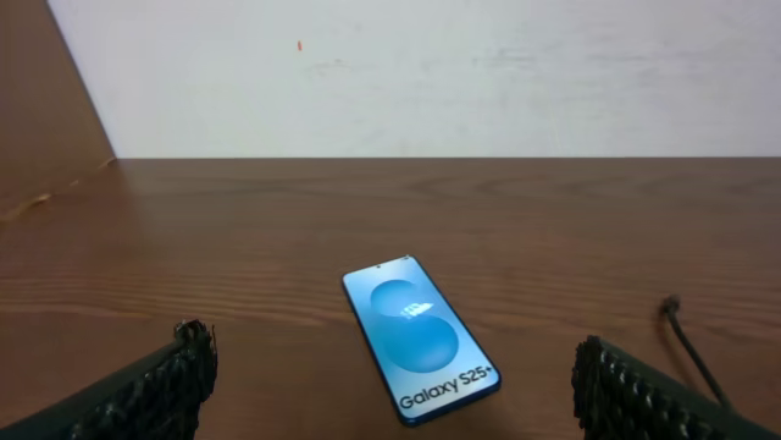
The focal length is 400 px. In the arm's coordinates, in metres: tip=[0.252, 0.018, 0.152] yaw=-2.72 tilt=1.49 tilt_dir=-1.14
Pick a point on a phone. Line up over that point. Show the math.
Phone: pixel (437, 368)
Going straight down, the gripper lands: below the image
Gap right in the image ≈ 0.025 m
Gap up in the image ≈ 0.122 m
Image right, in the arm's axes = (cos(yaw), sin(yaw)) = (cos(-2.72), sin(-2.72)) = (-0.912, -0.409)
Image up, in the arm's axes = (-sin(yaw), cos(yaw)) = (0.409, -0.912)
Move = gap right * image right + gap up * image up = 0.025 * (-0.912, -0.409) + 0.122 * (0.409, -0.912) = (0.027, -0.121) m
New position = tip + move = (0.252, 0.018) + (0.027, -0.121) = (0.279, -0.103) m
Length of the move = sqrt(0.027^2 + (-0.121)^2) = 0.124 m
Lined up to begin with (within 0.02 m)? 0.124 >= 0.02, so no
